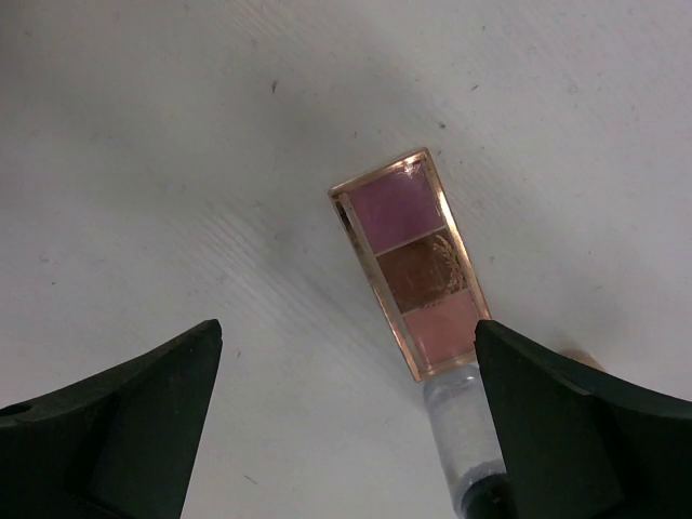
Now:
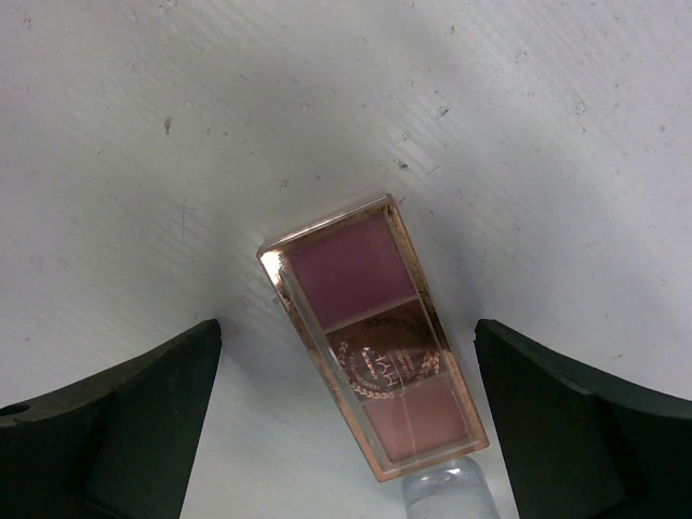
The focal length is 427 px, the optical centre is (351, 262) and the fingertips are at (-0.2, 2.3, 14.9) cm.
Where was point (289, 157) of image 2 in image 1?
[359, 116]
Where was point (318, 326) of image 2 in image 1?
[370, 250]
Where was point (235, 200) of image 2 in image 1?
[316, 147]
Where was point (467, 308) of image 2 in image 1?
[483, 239]
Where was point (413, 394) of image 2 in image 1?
[443, 305]
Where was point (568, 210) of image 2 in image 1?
[561, 166]
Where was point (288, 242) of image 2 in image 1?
[350, 184]
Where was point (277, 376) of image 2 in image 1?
[336, 290]
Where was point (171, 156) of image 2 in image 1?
[274, 109]
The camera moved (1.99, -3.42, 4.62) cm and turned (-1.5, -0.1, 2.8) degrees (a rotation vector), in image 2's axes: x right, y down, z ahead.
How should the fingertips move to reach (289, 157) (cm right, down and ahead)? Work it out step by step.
Match in image 1: (359, 116)
Lens distortion: small
Corrected for the turn = (359, 116) rotated by (1.5, 0.1, -2.8) degrees = (352, 103)
Parallax in x = 352 - 289 = 63 px
Pixels from centre = 352 - 351 = 1 px
Depth = (focal length * move right - pixels from centre * move ahead) / parallax = (427 * 1.99 - 1 * 4.62) / 63 = (849.73 - 4.62) / 63 = 845.11 / 63 = 13.4 cm
Right of the camera = (x - centre x) * depth / focal length = (289 - 351) * 13.4 / 427 = -1.9 cm
Down from the camera = (y - centre y) * depth / focal length = (157 - 262) * 13.4 / 427 = -3.3 cm
Offset = (right, down, depth) - fingertips = (-1.9, -3.3, 13.4) - (-0.2, 2.3, 14.9) = (-1.7, -5.6, -1.5) cm
If I closed now, would that point be between the fingertips? no
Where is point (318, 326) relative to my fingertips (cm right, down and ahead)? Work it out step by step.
Match in image 1: (370, 250)
Lens distortion: small
Corrected for the turn = (370, 250) rotated by (1.5, 0.1, -2.8) degrees = (370, 238)
Parallax in y = 238 - 326 = -88 px
Pixels from centre = 238 - 262 = -24 px
Depth = (focal length * move down - pixels from centre * move ahead) / parallax = (427 * (-3.42) - (-24) * 4.62) / (-88) = (-1460.34 - (-110.88)) / (-88) = -1349.46 / (-88) = 15.3 cm
Right of the camera = (x - centre x) * depth / focal length = (318 - 351) * 15.3 / 427 = -1.2 cm
Down from the camera = (y - centre y) * depth / focal length = (326 - 262) * 15.3 / 427 = 2.3 cm
Offset = (right, down, depth) - fingertips = (-1.2, 2.3, 15.3) - (-0.2, 2.3, 14.9) = (-1.0, 0.0, 0.4) cm
If I closed now, would that point be between the fingertips? yes
